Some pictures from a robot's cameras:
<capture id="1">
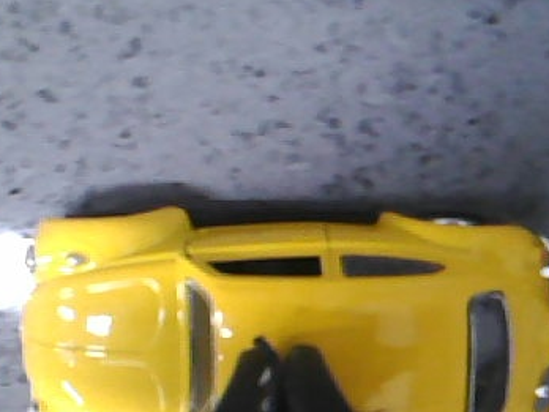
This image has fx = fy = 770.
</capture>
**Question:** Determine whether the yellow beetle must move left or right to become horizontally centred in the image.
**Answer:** left

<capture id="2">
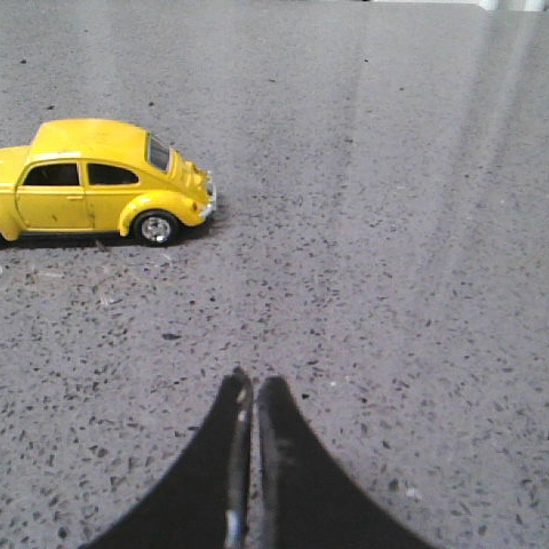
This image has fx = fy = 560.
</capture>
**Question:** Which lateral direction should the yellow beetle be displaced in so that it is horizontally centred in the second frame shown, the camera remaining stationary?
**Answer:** right

